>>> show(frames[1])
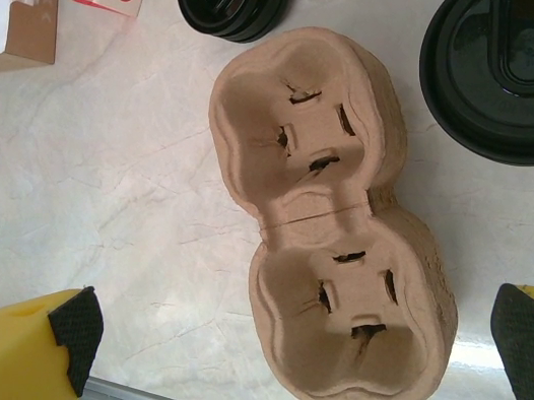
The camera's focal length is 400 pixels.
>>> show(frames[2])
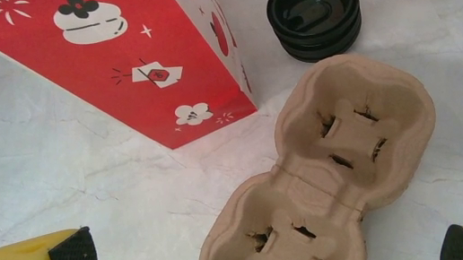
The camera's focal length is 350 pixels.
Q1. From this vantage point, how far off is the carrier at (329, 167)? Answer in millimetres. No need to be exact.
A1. 252

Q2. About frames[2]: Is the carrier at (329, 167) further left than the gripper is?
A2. no

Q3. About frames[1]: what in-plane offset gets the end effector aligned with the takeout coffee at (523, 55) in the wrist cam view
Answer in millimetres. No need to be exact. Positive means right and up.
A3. +90, +40

